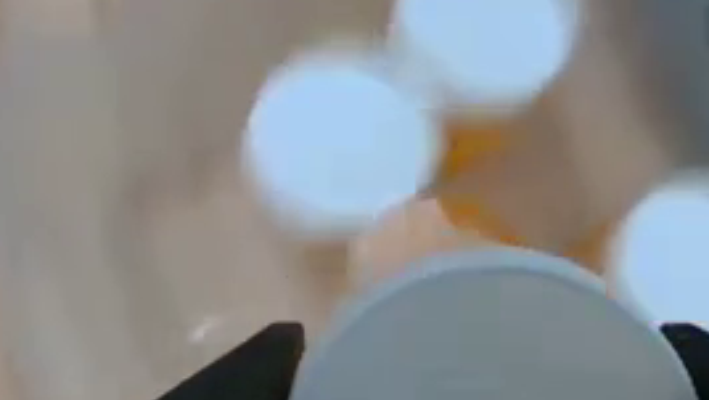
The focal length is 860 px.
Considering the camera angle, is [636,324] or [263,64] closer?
[636,324]

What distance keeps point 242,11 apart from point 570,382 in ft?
0.738

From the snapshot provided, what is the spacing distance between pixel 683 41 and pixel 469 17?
0.360 feet

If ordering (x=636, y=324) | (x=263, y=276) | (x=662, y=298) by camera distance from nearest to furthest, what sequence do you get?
(x=636, y=324) → (x=662, y=298) → (x=263, y=276)

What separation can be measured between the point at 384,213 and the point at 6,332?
0.133m

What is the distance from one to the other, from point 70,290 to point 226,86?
79mm

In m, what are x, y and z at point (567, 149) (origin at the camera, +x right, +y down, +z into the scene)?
(0.069, -0.016, 0.275)

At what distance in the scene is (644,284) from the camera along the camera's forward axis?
0.195 m

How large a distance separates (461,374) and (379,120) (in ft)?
0.407

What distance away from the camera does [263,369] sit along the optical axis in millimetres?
91

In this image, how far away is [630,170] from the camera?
0.897 ft

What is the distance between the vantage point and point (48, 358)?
0.858ft

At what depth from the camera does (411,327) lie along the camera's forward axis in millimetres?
83

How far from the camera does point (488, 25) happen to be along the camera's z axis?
0.209m

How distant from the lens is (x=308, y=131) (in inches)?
7.93

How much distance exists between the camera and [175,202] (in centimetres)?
27.2

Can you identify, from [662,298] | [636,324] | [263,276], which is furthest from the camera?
[263,276]

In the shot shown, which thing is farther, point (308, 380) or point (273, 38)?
point (273, 38)

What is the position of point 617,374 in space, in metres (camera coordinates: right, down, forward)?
(0.026, 0.017, 0.084)

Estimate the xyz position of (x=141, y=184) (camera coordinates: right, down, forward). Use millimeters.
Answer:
(-66, -5, 274)

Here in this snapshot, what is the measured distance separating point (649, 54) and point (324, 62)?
0.131 m

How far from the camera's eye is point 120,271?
0.268 meters
